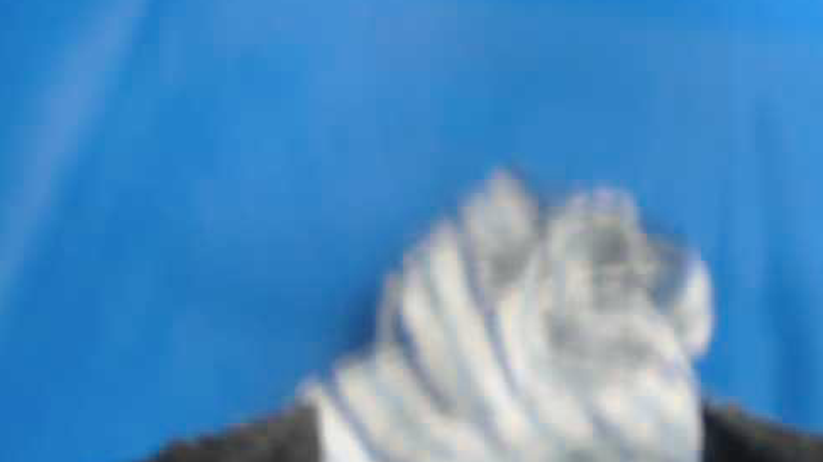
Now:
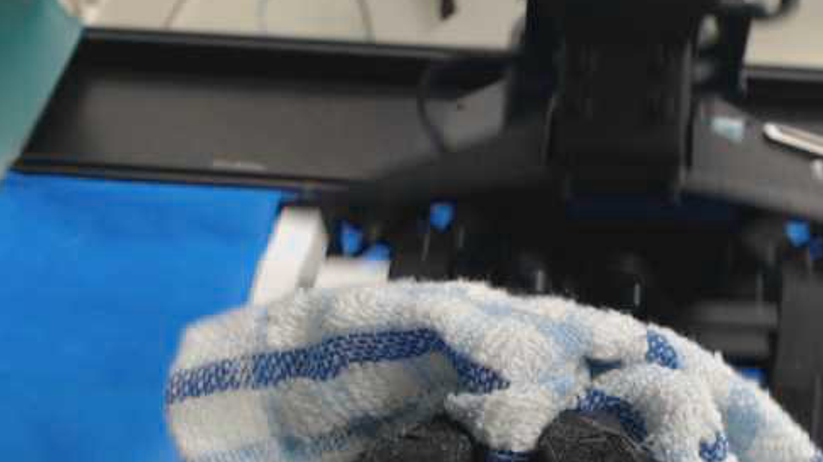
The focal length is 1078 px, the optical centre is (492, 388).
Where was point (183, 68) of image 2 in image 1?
out of view
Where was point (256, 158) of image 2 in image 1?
out of view
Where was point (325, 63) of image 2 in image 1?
out of view
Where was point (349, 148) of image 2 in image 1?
out of view
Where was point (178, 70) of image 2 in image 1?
out of view
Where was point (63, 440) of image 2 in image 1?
out of view
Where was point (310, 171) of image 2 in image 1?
out of view
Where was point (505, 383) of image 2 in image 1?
moved
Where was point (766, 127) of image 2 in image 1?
out of view
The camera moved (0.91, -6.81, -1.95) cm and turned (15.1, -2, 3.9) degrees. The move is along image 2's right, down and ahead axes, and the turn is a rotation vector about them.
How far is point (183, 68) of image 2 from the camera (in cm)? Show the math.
Same point in image 1: out of view, so can't triangulate
Estimated depth: about 82.4 cm
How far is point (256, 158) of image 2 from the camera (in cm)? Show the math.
Same point in image 1: out of view, so can't triangulate
Estimated depth: about 72.5 cm
